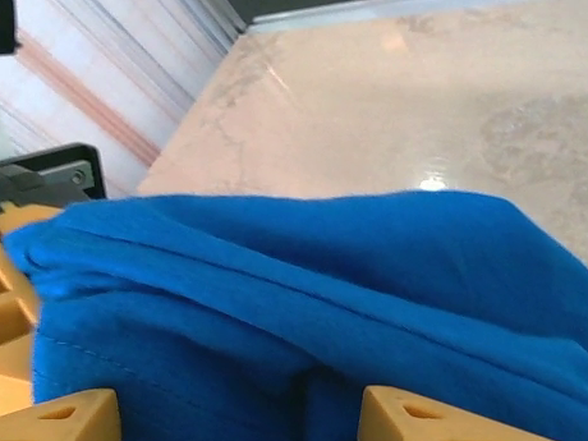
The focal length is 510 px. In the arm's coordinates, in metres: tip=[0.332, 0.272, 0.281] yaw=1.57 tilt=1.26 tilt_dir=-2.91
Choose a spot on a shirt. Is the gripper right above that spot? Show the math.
Shirt: at (341, 311)
Where the gripper would land: (239, 411)
Error right in the picture ≈ 0.023 m
Error up in the picture ≈ 0.014 m
Picture right, in the arm's axes = (cos(yaw), sin(yaw)) = (cos(1.57), sin(1.57)) = (0.001, 1.000)
Picture up, in the arm's axes = (-sin(yaw), cos(yaw)) = (-1.000, 0.001)
Move = error right * picture right + error up * picture up = 0.023 * (0.001, 1.000) + 0.014 * (-1.000, 0.001) = (-0.014, 0.023) m
Goal = tip + move = (0.332, 0.272) + (-0.014, 0.023) = (0.318, 0.295) m
Distance to move = sqrt((-0.014)^2 + 0.023^2) = 0.027 m
Lined up (within 0.02 m)? 0.027 >= 0.02, so no
